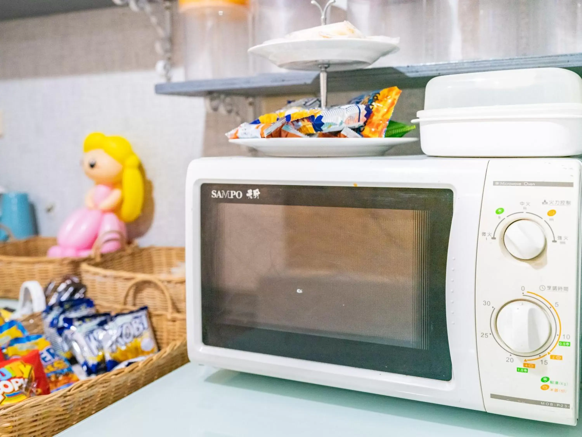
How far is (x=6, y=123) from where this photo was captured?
170 centimetres

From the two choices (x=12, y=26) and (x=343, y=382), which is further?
(x=12, y=26)

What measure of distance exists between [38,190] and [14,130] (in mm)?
201

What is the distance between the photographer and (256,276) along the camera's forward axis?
836 mm

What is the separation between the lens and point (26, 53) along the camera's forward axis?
1617mm

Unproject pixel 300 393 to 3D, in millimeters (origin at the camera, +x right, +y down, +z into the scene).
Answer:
(15, 264, 836)

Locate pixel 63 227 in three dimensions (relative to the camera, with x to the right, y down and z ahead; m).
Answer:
(-0.58, 0.02, 1.41)

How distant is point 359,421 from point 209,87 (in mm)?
610

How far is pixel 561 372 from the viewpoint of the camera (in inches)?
25.7

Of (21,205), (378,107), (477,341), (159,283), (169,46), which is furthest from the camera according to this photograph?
(21,205)

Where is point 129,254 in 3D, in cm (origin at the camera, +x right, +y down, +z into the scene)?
(-40, 9, 137)

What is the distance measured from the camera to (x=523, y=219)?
2.16ft

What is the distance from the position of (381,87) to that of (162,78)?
2.01ft

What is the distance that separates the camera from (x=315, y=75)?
0.91 metres

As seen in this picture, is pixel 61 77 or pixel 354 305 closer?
pixel 354 305

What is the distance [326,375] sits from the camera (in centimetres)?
78

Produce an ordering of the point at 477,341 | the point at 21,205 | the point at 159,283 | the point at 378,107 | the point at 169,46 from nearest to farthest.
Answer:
the point at 477,341 → the point at 378,107 → the point at 159,283 → the point at 169,46 → the point at 21,205

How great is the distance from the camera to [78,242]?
137cm

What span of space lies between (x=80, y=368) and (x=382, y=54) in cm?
76

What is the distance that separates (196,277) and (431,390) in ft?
1.26

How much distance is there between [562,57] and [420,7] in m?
0.28

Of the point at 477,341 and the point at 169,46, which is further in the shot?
the point at 169,46

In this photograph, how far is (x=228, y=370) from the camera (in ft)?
3.05
